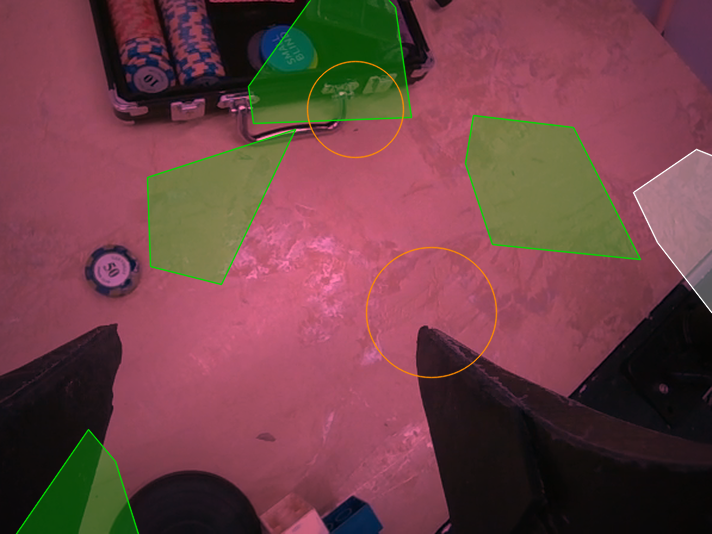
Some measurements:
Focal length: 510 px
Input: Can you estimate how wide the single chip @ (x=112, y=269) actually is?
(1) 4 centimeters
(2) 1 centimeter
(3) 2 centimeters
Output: (1)
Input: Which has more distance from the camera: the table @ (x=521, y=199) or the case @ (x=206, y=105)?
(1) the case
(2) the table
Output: (2)
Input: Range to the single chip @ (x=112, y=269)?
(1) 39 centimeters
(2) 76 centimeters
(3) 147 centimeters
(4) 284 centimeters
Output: (1)
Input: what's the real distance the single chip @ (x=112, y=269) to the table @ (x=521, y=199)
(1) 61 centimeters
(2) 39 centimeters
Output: (2)
